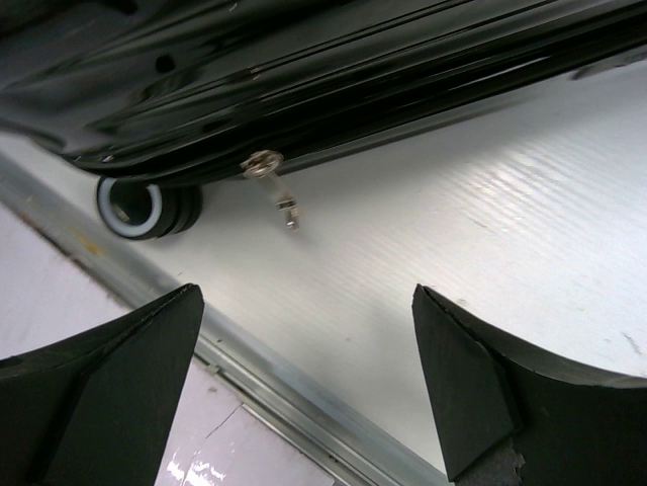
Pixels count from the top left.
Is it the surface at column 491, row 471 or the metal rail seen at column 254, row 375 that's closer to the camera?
It looks like the surface at column 491, row 471 is nearer.
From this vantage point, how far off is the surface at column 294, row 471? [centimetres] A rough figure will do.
29 cm from the camera.
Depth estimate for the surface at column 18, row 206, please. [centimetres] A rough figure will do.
34 cm.
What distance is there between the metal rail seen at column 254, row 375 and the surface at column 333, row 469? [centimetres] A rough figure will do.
approx 9 cm
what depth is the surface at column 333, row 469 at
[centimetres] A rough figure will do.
Somewhere near 28 cm.
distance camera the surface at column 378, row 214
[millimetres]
I'd say 267 mm.
